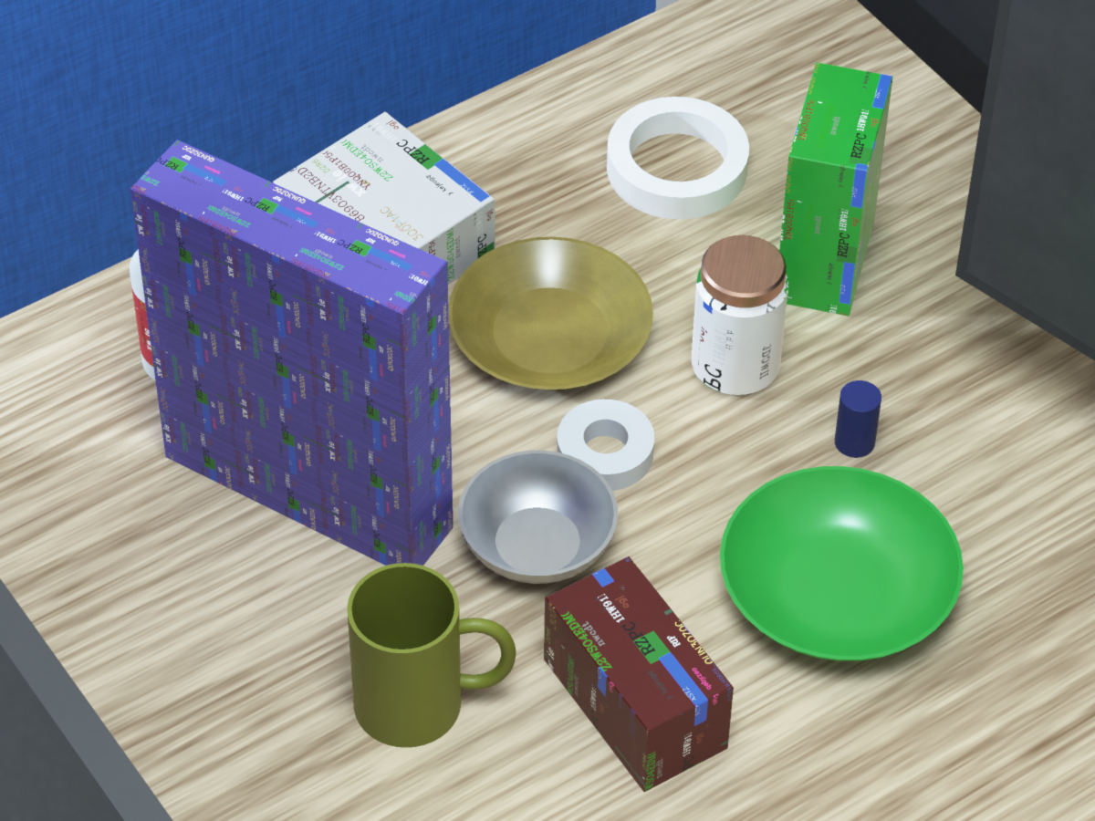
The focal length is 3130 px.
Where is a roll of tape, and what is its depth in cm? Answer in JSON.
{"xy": [670, 192], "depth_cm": 237.4}
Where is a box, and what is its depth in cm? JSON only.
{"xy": [637, 673], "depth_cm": 202.8}
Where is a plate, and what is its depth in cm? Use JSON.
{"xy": [550, 313], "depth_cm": 232.1}
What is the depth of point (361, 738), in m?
2.080
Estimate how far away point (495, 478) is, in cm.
219.3
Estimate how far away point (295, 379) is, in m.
2.072
